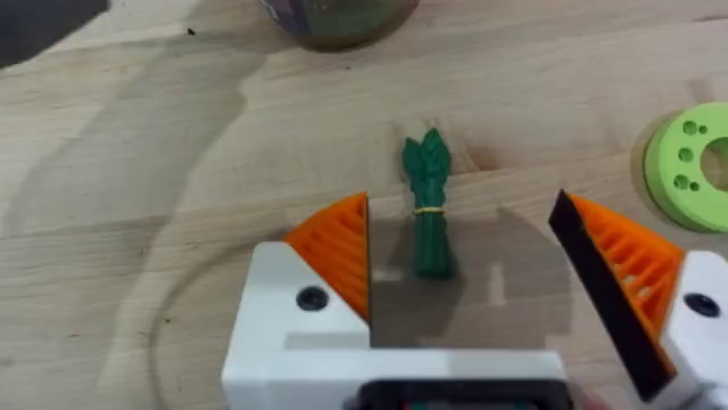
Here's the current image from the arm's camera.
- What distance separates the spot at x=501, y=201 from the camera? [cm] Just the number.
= 26.0
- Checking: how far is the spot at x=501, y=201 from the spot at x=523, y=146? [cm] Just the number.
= 3.6
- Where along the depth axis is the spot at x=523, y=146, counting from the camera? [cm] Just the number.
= 25.7
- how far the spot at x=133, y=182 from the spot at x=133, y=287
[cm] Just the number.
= 6.3
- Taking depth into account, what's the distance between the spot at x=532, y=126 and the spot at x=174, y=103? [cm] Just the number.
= 21.7
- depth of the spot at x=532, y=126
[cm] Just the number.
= 25.6
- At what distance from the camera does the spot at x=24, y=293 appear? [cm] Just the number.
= 25.0
